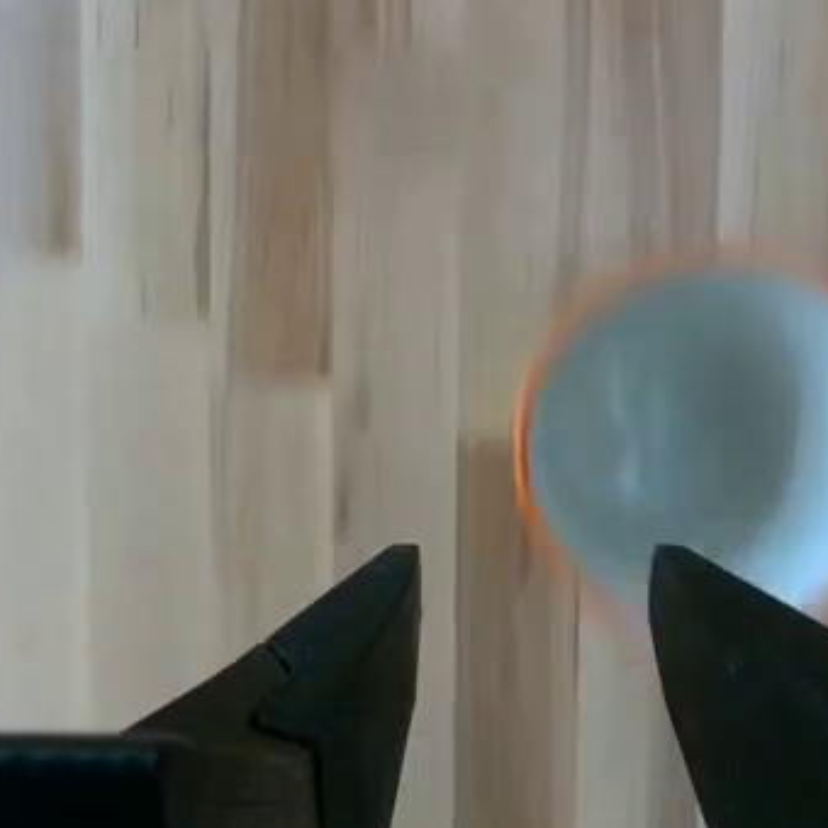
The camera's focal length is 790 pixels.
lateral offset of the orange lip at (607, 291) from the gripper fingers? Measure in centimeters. right: 3.4
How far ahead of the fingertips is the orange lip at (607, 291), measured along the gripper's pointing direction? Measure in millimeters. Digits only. 176
